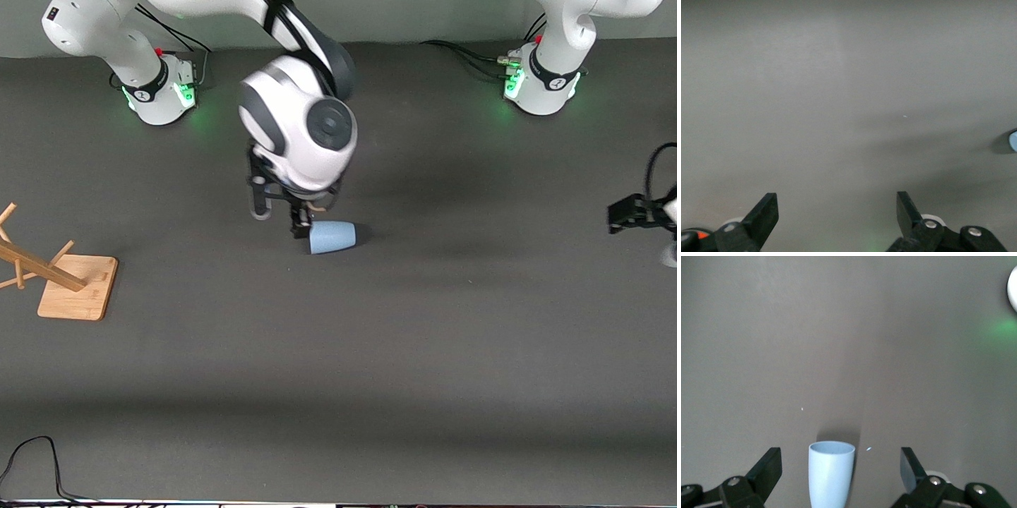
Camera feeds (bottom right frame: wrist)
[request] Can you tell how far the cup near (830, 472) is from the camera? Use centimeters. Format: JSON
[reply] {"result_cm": 30.5}
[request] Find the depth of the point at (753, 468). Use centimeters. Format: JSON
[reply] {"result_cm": 11.9}
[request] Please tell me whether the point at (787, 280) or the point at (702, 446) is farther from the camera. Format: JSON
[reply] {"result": "point at (787, 280)"}
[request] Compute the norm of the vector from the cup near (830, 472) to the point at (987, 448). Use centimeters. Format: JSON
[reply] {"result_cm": 35.6}
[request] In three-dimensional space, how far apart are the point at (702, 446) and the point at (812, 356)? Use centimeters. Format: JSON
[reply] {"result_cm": 24.8}
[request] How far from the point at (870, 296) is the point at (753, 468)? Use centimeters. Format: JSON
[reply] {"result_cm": 40.6}
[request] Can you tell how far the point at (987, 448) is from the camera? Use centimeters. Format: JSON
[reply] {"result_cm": 44.1}
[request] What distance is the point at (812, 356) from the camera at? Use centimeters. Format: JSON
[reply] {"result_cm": 39.8}
